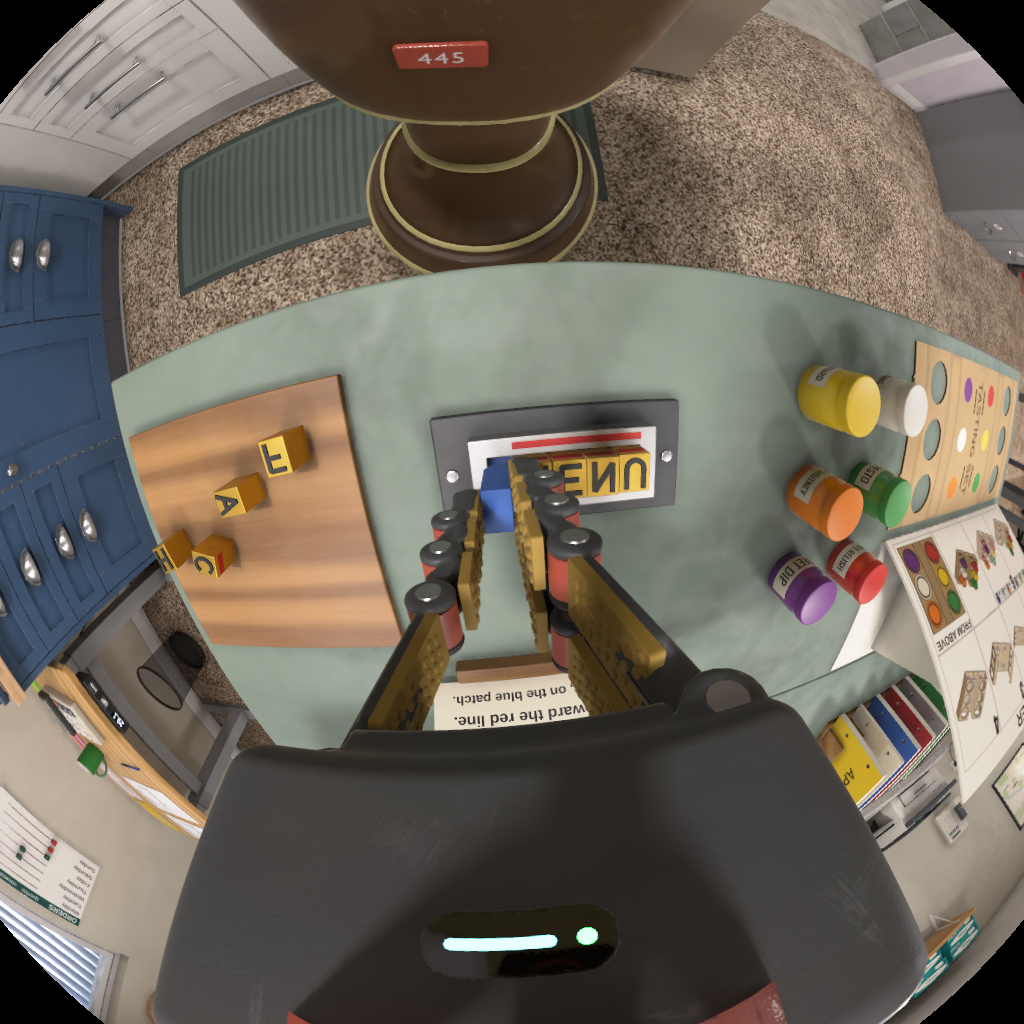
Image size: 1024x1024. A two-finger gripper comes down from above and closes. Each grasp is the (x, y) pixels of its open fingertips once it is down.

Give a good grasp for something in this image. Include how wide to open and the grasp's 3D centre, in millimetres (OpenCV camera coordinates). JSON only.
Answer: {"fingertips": [[825, 440], [838, 354]], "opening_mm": 63, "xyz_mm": [226, -80, 205]}

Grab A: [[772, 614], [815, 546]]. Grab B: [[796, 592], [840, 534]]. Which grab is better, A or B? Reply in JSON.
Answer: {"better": "A", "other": "finger_hits_object"}

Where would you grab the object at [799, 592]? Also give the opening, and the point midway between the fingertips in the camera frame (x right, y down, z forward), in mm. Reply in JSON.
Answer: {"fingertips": [[773, 611], [820, 554]], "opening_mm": 64, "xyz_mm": [240, 60, 268]}

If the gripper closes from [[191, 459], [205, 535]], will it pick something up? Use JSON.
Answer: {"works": false, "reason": "finger_hits_object"}

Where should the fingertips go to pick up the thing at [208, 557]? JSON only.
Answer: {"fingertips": [[209, 578], [233, 518]]}

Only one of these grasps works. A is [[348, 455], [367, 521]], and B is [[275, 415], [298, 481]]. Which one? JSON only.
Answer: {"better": "B", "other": "misses"}

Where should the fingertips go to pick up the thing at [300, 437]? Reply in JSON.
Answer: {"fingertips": [[273, 421], [312, 472]]}

